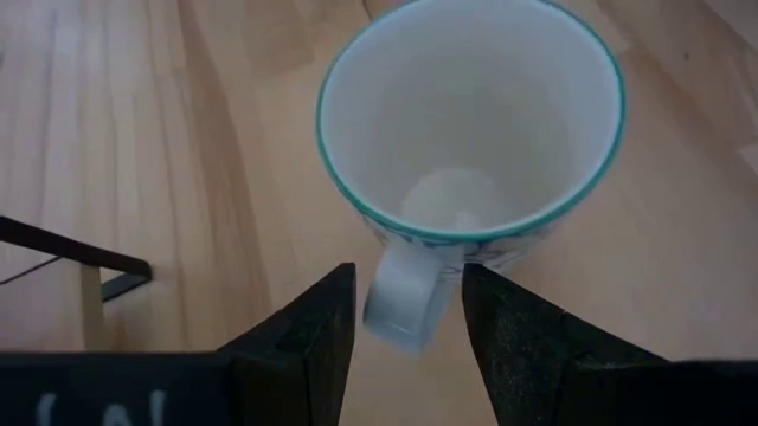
[request] As seen in the frame, should the mug at pixel (469, 111) be carried up or down to reach the handle at pixel (411, 290)?
[reply] down
[request] So, is the mug at pixel (469, 111) currently left of my fingers? Write 1 for yes and 0 for no.
[reply] 0
